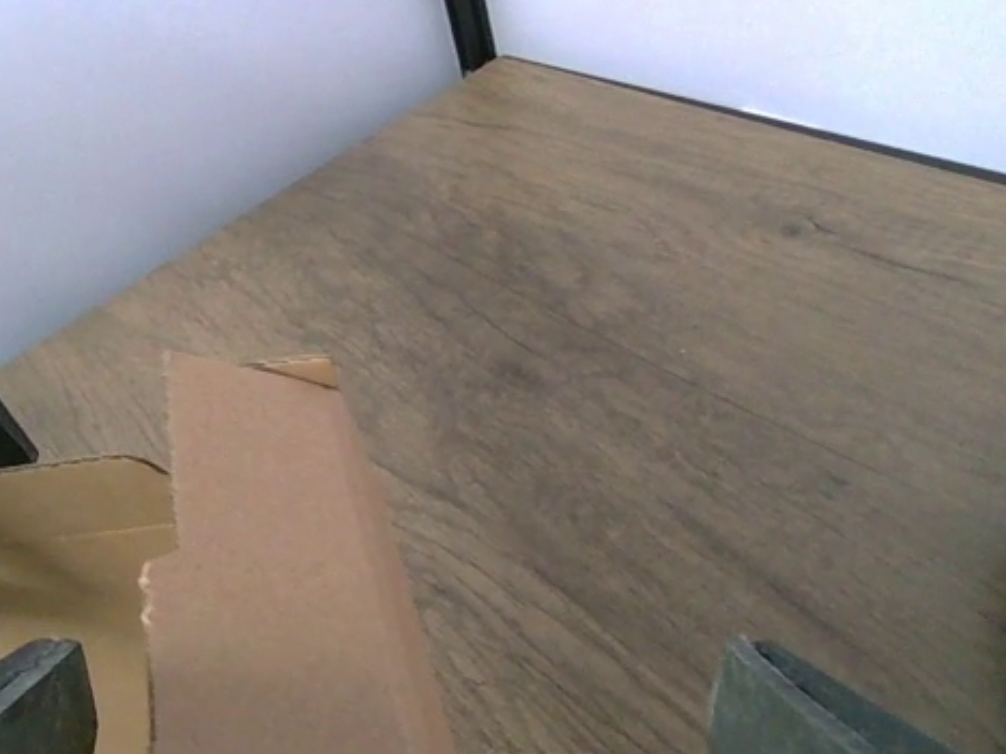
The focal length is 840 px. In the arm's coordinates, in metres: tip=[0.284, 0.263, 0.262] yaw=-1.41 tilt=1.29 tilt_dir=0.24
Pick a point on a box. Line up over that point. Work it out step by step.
Box: at (293, 731)
Where the gripper would land: below the picture
Error right in the picture ≈ -0.014 m
Error up in the picture ≈ -0.001 m
Picture right, in the arm's axes = (cos(yaw), sin(yaw)) = (cos(-1.41), sin(-1.41)) = (0.160, -0.987)
Picture up, in the arm's axes = (-sin(yaw), cos(yaw)) = (0.987, 0.160)
Move = error right × picture right + error up × picture up = -0.014 × (0.160, -0.987) + (-0.001) × (0.987, 0.160) = (-0.003, 0.014) m
Goal = tip + move = (0.284, 0.263) + (-0.003, 0.014) = (0.281, 0.277) m
Distance to move = √((-0.003)² + 0.014²) = 0.014 m
Lined up to begin with (within 0.02 m)? 0.014 < 0.02, so yes
